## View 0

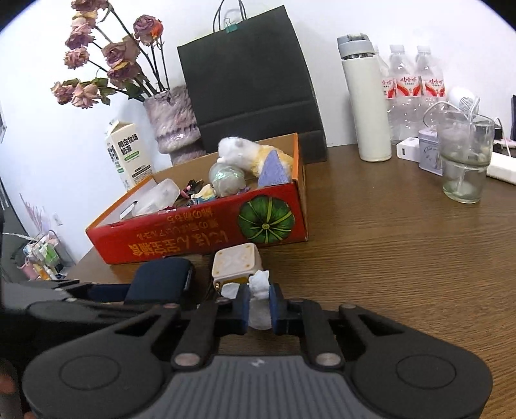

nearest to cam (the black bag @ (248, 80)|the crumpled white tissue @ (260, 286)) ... the crumpled white tissue
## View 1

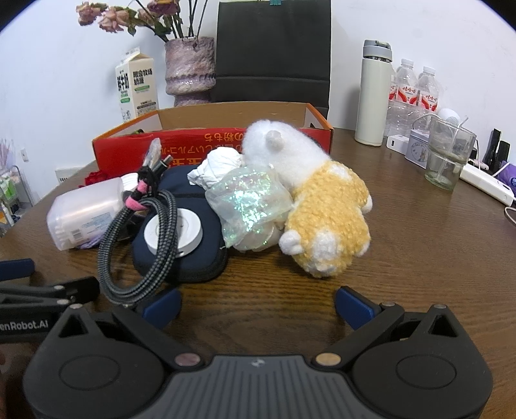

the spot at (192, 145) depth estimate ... 10.5 inches
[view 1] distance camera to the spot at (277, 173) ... 6.5 inches
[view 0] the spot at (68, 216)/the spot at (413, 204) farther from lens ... the spot at (68, 216)
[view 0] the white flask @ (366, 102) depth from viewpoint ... 12.7 inches
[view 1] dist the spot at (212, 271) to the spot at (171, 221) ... 1.7 inches
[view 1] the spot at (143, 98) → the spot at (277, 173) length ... 18.3 inches
